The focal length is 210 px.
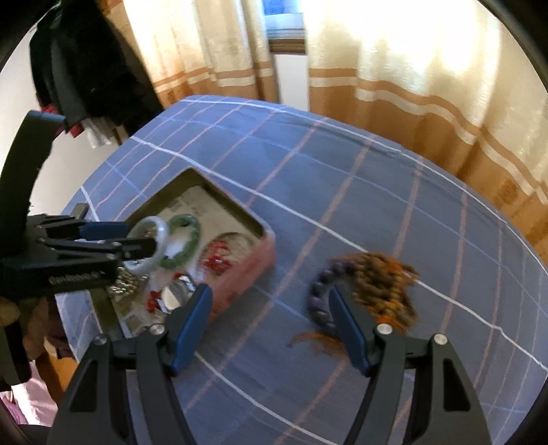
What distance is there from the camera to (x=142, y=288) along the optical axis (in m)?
0.21

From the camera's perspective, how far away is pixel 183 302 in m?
0.18

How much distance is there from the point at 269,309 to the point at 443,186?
296mm

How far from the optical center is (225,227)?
0.24 m

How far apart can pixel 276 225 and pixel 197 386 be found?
0.19 m

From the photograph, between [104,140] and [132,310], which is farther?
[104,140]

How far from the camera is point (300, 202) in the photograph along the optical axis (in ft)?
0.80

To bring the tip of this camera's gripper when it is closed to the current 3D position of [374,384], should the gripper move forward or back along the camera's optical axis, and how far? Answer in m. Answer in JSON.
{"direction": "back", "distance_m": 0.084}

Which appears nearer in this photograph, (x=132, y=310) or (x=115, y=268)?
(x=115, y=268)

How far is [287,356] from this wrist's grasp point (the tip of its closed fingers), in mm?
82

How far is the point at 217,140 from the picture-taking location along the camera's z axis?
329mm

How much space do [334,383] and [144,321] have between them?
20.7 centimetres

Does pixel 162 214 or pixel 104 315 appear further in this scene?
pixel 162 214

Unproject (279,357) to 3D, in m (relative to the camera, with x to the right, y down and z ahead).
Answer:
(0.011, 0.111, 0.163)

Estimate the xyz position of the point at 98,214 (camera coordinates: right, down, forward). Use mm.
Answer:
(-313, -36, 293)

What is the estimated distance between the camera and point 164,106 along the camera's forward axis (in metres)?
0.88

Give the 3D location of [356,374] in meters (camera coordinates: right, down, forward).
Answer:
(0.079, 0.126, 0.143)

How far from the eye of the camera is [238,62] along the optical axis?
1.746ft

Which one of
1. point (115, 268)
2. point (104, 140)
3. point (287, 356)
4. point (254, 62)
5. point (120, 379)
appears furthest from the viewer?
point (104, 140)

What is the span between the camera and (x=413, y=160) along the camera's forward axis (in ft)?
0.82

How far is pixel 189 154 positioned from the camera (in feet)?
1.05

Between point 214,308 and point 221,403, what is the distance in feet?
0.31

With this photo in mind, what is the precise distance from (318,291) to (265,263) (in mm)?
56

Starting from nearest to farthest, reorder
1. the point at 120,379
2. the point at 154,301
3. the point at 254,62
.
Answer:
the point at 120,379 < the point at 154,301 < the point at 254,62

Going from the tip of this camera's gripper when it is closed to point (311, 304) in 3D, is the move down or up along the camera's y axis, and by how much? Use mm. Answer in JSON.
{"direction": "down", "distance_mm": 29}

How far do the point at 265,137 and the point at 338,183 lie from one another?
0.15 meters

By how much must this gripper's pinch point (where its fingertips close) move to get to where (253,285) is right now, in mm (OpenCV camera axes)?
(-16, 15, 73)
